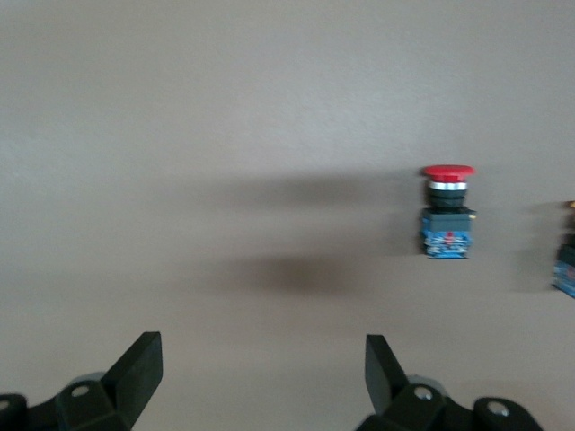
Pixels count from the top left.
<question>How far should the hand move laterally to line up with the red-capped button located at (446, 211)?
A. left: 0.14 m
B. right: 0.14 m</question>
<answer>B</answer>
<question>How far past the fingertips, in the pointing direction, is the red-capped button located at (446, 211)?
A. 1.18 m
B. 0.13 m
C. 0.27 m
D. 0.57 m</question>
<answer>B</answer>
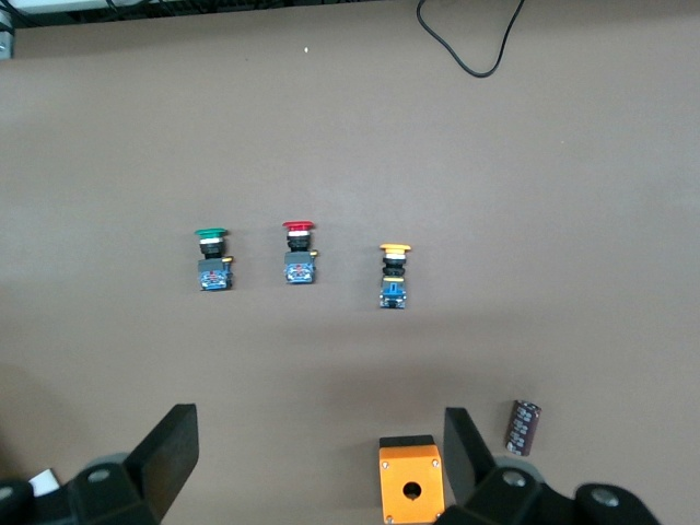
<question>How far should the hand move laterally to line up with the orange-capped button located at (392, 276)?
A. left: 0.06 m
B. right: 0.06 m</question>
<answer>B</answer>
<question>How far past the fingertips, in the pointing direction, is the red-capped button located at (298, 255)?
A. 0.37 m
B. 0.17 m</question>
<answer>A</answer>
